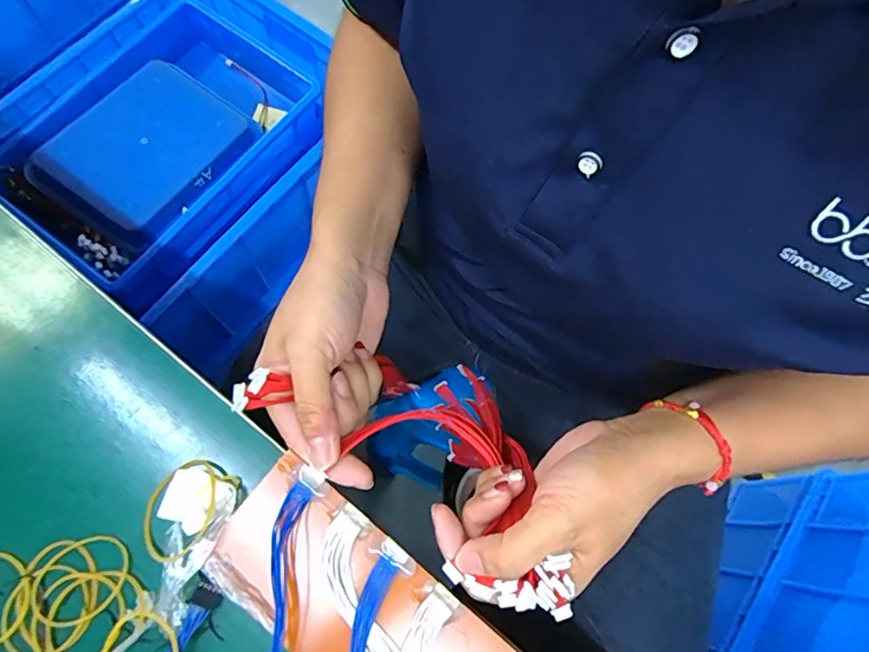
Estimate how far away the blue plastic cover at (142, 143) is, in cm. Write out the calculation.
Edge pixels: (73, 214), (206, 85)
Real size ≈ 27.3 cm
Size in pixels = √((206 − 73)² + (214 − 85)²) = 185 px
Focal length ≈ 510 px
Distance = focal length × real size / size in pixels = 510 × 27.3 / 185 = 75.3 cm
